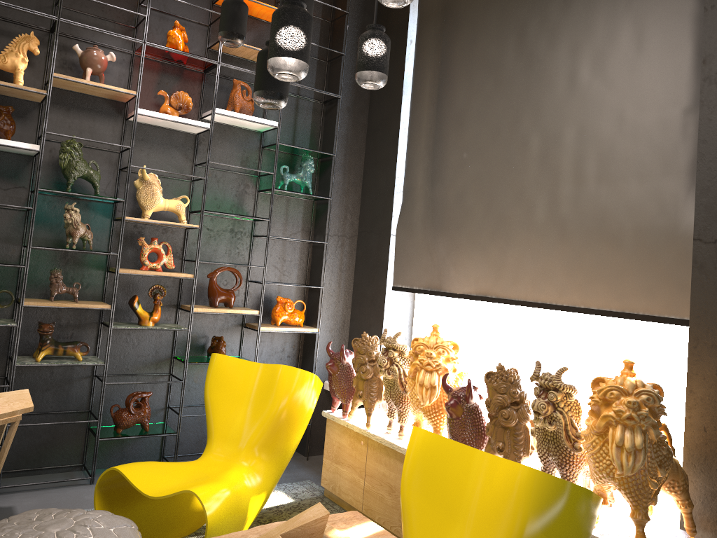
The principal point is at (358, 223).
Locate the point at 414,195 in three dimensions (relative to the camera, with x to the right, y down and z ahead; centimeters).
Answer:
(40, -20, 440)

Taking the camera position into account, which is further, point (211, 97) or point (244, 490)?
point (211, 97)

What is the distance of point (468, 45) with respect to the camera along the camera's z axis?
13.4 feet

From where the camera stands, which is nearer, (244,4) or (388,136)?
(244,4)

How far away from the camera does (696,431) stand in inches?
95.5

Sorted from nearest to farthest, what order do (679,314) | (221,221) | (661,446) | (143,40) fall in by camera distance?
(661,446), (679,314), (143,40), (221,221)

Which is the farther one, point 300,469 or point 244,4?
point 300,469

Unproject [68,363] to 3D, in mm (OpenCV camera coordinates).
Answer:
(-1715, 828, 3668)

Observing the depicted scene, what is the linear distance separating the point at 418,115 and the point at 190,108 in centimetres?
160

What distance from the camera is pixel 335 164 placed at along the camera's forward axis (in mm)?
4829

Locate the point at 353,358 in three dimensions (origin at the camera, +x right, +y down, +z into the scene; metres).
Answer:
(-0.03, 0.78, 3.62)

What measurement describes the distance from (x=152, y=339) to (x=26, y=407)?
1116mm

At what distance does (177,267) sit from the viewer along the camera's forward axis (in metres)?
4.31

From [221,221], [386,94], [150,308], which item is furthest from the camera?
[386,94]

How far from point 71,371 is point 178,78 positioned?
2.07 m

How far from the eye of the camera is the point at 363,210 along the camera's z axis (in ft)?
16.1

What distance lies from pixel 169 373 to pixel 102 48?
2216 millimetres

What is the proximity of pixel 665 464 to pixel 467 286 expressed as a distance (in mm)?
1762

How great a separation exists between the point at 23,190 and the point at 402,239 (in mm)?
2475

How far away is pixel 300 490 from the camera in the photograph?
3920 millimetres

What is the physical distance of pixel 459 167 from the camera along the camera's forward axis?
13.2 feet

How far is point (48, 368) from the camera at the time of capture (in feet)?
12.6

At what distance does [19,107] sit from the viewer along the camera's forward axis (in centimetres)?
378
